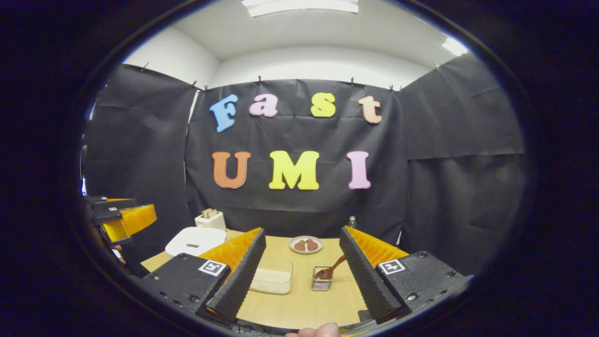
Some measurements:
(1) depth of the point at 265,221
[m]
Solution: ~1.034 metres.
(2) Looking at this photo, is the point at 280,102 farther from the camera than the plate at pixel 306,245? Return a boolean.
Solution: True
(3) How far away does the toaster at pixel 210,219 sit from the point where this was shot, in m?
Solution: ~0.768 metres.
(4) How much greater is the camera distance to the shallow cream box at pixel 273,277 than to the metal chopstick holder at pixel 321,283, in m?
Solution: ~0.087 metres.
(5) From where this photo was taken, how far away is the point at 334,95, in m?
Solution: ~1.181 metres.
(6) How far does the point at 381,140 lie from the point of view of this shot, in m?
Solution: ~1.092 metres.
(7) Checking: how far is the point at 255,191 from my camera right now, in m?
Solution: ~1.060 metres.
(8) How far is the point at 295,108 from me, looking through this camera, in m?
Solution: ~1.143 metres.
